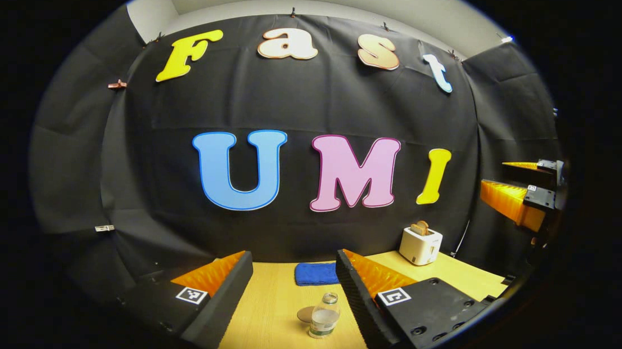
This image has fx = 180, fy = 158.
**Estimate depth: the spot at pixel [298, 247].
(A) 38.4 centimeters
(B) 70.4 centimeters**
B

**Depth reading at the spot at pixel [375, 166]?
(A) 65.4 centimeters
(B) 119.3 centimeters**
A

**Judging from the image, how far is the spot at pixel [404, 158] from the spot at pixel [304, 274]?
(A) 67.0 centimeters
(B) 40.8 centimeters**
A

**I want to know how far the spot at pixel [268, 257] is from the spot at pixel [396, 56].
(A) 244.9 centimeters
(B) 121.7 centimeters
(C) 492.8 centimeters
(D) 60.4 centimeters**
B

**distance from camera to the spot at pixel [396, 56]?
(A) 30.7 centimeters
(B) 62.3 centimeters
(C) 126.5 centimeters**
B

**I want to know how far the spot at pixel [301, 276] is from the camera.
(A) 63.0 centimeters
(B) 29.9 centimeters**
A

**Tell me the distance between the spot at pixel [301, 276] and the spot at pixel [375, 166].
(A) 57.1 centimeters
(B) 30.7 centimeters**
A

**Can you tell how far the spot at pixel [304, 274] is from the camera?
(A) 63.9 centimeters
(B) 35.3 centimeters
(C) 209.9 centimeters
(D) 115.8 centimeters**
A

